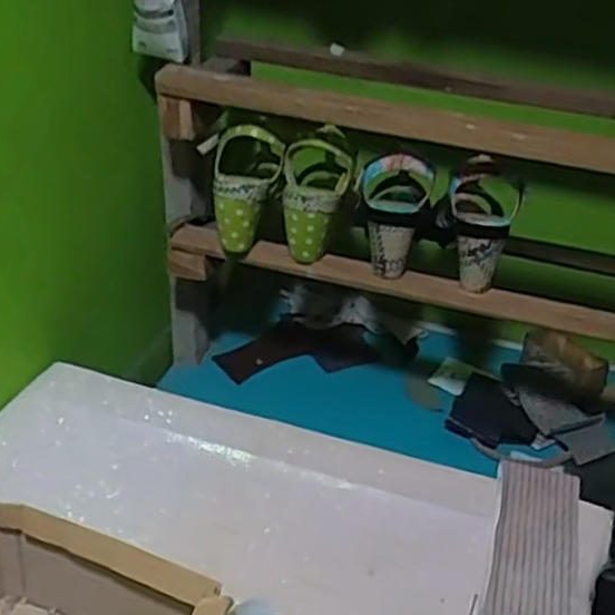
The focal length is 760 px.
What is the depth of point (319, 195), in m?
0.828
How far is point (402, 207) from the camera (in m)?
0.814
